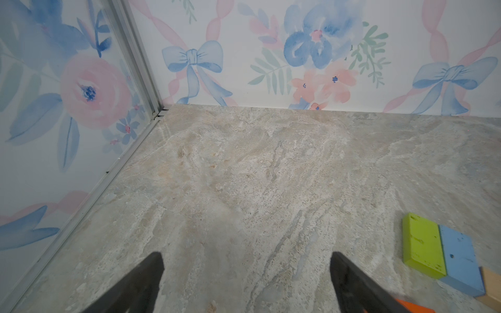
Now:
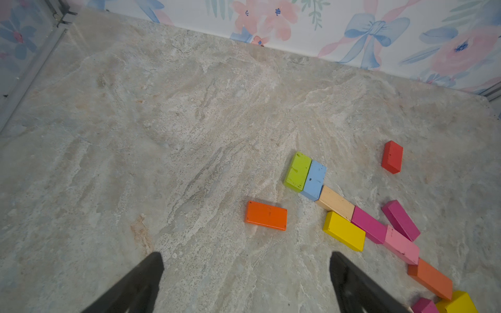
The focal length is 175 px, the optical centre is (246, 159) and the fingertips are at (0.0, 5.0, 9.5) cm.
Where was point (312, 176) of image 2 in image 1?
[454, 252]
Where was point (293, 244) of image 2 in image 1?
out of view
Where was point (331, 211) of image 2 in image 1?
out of view
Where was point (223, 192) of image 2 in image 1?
[316, 272]
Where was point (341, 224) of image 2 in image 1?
out of view
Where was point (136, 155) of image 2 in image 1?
[208, 221]
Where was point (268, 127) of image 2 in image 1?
[353, 184]
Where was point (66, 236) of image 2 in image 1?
out of view
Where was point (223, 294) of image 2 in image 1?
out of view
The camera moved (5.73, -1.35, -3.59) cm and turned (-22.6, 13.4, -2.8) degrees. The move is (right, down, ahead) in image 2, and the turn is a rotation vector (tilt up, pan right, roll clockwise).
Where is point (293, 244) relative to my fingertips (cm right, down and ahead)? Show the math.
In image 1: out of view, so can't triangulate
Depth: about 25.7 cm
Right of the camera: about 6.9 cm
Down from the camera: about 11.7 cm
Offset = (right, down, depth) - fingertips = (6.9, 11.7, 25.7) - (0.0, 5.0, 9.5) = (6.9, 6.7, 16.2) cm
Is that point where the fingertips would close? no
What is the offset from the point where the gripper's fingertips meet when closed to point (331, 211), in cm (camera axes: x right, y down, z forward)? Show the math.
In image 1: out of view, so can't triangulate
Depth: about 27.6 cm
Right of the camera: about 13.3 cm
Down from the camera: about 7.8 cm
Offset = (right, down, depth) - fingertips = (13.3, 7.8, 27.6) - (0.0, 5.0, 9.5) = (13.3, 2.8, 18.1) cm
Is that point where the fingertips would close? no
